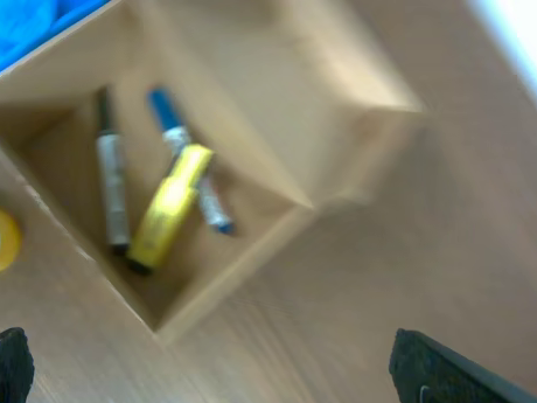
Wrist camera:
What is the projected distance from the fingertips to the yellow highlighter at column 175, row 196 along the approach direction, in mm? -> 222 millimeters
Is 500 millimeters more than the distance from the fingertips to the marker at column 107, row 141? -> Yes
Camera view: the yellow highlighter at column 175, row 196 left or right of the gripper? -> Left
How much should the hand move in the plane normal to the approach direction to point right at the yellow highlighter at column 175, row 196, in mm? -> Left: 34 millimeters, down: 52 millimeters
